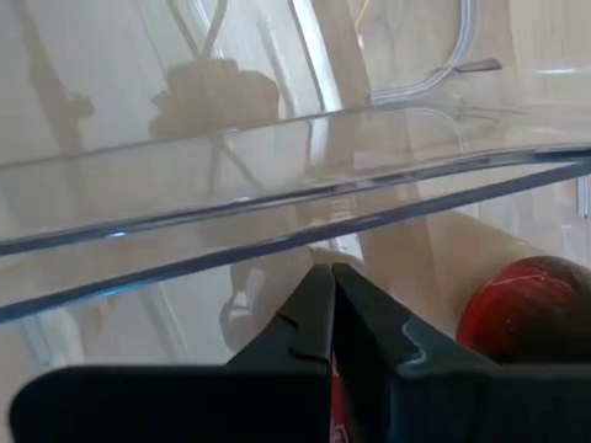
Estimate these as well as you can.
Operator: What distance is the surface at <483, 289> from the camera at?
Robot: That's 16.4cm.
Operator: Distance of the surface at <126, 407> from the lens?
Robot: I'd say 3.5cm.
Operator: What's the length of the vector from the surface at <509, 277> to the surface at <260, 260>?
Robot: Close to 9.8cm.
